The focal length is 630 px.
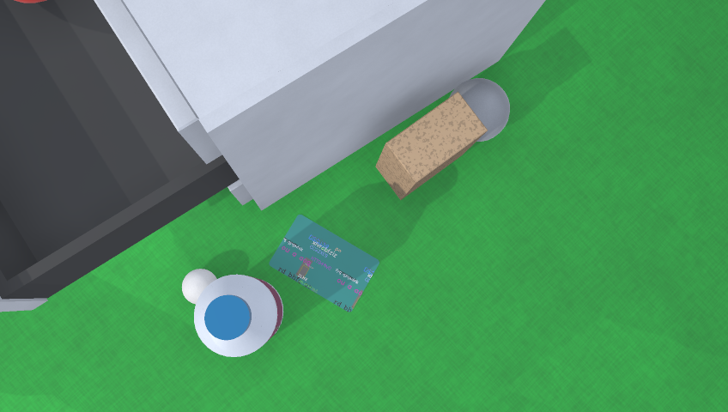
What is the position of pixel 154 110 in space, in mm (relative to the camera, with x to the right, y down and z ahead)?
(-158, -72, 474)

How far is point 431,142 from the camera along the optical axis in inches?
19.41

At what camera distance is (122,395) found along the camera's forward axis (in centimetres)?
54.0

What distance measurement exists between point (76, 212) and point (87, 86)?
0.096 metres

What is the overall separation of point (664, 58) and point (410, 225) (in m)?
0.302

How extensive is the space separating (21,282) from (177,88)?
0.180m

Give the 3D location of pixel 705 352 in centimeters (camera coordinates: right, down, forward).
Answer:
(31.5, 13.5, 58.1)

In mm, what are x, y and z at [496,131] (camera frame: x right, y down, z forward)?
(117, -65, 555)

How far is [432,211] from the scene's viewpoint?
58.1cm

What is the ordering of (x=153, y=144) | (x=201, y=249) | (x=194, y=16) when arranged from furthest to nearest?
(x=201, y=249)
(x=153, y=144)
(x=194, y=16)

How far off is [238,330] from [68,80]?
230mm

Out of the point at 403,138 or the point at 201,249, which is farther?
the point at 201,249

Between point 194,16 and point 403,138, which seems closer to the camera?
point 194,16

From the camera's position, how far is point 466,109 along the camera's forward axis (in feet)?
1.637

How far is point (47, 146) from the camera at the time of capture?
464 millimetres

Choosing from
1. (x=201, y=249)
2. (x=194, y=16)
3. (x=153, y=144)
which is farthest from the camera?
(x=201, y=249)

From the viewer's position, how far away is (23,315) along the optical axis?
543 mm

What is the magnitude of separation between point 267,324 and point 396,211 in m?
0.177

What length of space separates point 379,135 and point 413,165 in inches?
3.93

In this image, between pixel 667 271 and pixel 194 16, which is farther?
pixel 667 271

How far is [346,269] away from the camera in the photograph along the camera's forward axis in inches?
22.32

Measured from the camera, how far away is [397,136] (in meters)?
0.492

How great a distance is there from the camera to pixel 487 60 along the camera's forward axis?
56.5cm
